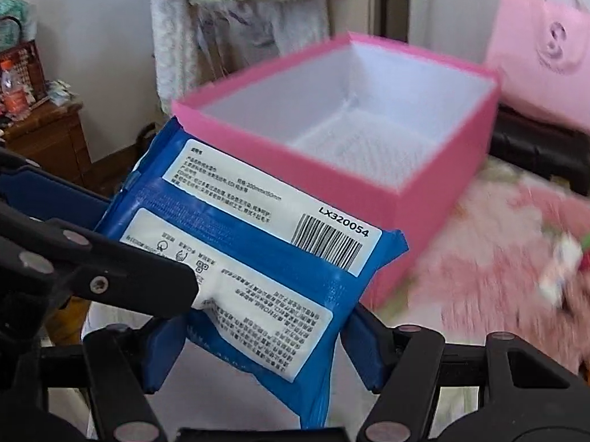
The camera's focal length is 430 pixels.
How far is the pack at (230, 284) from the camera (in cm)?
15.1
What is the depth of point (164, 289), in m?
0.110
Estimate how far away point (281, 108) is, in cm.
44.9
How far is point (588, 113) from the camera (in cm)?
67.7
